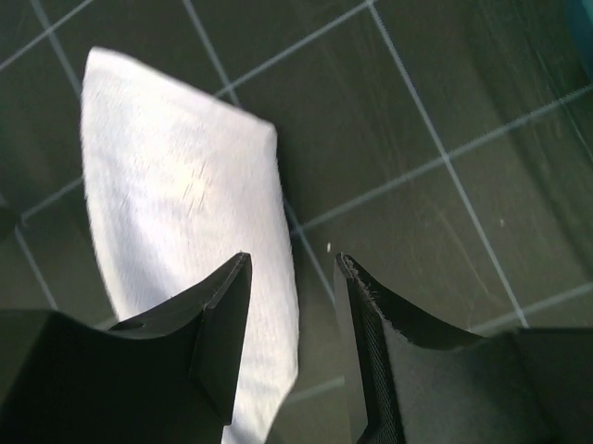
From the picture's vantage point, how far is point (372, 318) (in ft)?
0.28

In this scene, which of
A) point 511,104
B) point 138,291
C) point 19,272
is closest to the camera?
point 511,104

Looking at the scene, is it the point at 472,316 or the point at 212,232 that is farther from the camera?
the point at 212,232

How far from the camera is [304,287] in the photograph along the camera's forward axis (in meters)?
0.25

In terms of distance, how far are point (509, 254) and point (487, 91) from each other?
10.1cm

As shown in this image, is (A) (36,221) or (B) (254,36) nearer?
(B) (254,36)

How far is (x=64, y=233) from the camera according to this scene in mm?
285

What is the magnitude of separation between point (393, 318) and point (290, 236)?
0.554 ft

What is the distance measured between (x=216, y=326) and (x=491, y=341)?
0.215 feet

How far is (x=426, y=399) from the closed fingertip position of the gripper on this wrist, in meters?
0.10

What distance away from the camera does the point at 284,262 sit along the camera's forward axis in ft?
0.83

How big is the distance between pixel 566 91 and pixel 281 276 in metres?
0.21

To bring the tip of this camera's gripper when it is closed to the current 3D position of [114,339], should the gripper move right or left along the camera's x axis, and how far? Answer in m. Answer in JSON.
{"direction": "left", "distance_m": 0.018}

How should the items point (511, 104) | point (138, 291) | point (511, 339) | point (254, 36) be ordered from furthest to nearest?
point (138, 291), point (254, 36), point (511, 104), point (511, 339)

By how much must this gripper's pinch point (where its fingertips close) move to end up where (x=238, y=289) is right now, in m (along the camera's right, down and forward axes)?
(-0.016, 0.004, -0.032)

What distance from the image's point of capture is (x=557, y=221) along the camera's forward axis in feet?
0.71

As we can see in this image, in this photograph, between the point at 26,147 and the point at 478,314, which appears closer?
the point at 478,314

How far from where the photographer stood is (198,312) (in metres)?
0.09

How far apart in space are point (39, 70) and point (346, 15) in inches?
9.21

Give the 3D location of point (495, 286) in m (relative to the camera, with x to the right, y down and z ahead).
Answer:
(0.125, 0.041, 0.227)

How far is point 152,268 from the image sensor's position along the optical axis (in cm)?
27.3

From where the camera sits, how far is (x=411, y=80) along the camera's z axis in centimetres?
22.5

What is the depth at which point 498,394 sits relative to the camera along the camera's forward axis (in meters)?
0.04

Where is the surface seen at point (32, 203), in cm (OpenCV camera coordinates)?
(-21.3, -1.5, 28.8)

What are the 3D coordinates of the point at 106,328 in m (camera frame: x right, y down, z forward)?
(-0.153, 0.086, 0.288)

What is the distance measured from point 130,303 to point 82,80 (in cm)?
17.3

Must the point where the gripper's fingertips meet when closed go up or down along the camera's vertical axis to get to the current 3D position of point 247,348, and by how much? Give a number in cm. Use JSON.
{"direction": "down", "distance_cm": 7.4}
